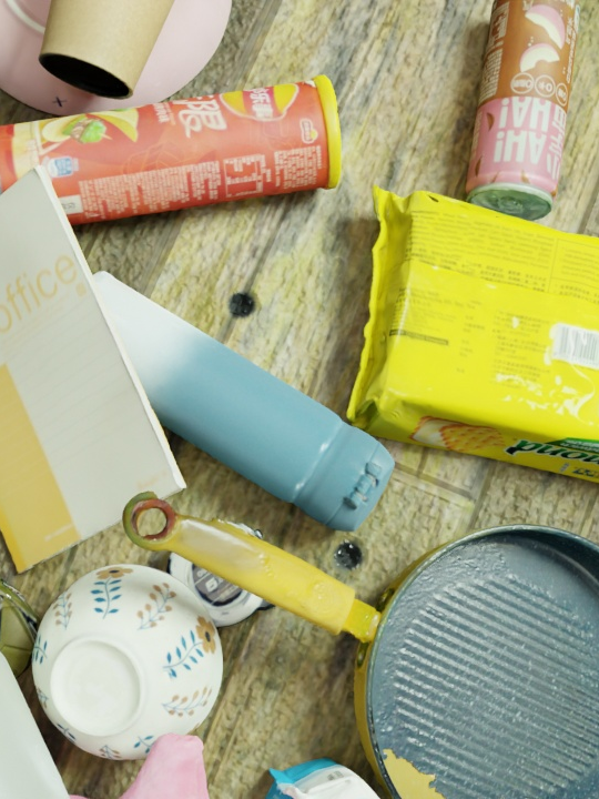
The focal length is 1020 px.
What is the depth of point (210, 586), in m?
0.608
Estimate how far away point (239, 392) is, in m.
0.589
